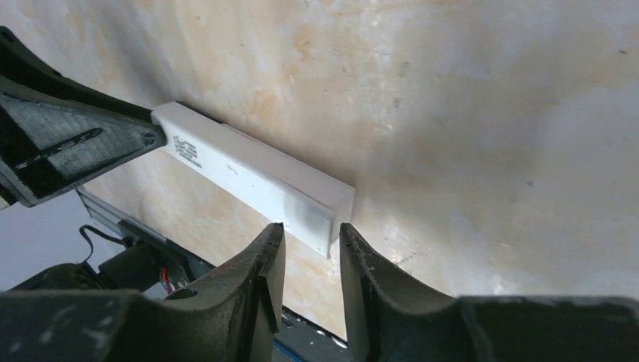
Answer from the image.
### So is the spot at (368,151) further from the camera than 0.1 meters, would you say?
Yes

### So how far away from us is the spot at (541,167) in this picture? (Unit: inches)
4.2 inches

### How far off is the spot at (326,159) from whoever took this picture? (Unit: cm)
16.7 centimeters

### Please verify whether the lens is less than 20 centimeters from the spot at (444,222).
Yes

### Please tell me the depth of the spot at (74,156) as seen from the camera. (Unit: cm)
19.7 centimeters

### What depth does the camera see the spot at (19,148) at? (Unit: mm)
183 millimeters

